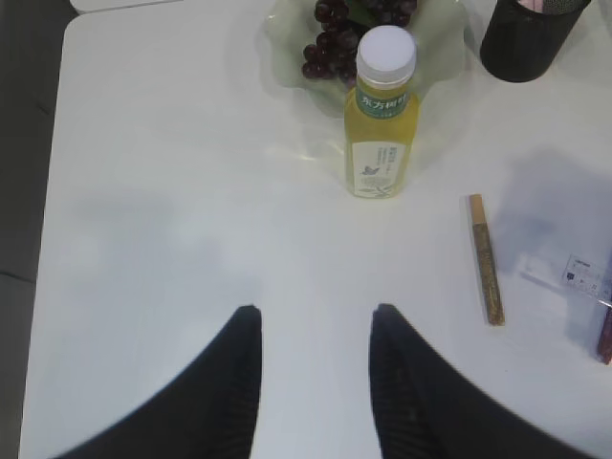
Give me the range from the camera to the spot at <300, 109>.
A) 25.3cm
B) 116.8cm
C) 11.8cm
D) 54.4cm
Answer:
D
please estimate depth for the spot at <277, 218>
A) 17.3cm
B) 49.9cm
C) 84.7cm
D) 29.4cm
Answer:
B
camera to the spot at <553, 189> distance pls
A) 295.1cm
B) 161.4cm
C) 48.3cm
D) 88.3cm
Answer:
C
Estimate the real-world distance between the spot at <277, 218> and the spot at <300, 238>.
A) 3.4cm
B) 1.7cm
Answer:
A
